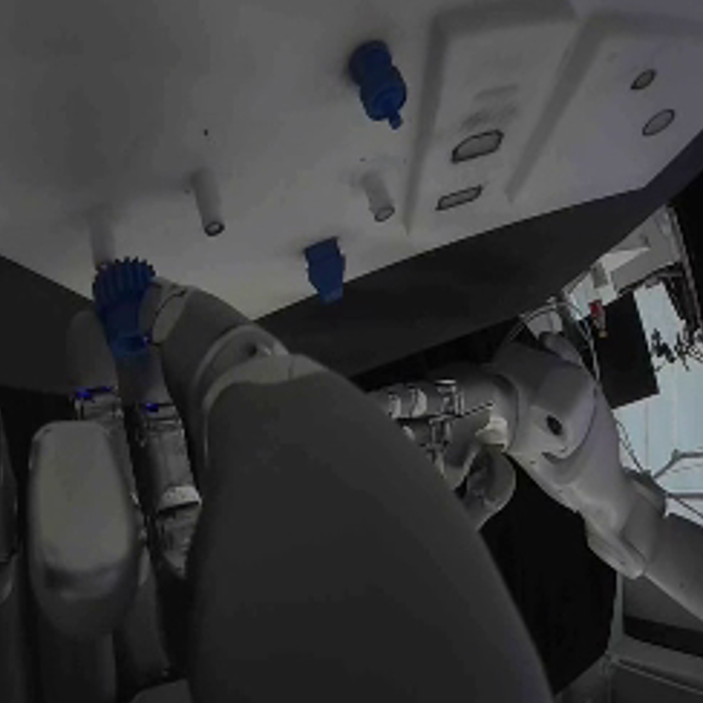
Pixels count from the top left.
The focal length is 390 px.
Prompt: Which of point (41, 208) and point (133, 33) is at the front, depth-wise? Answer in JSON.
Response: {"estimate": "point (133, 33)"}

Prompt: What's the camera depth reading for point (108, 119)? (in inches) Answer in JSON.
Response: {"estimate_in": 3.6}

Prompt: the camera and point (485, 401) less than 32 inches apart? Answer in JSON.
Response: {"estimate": true}

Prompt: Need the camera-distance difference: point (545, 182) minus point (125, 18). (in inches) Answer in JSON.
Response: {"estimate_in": 6.2}

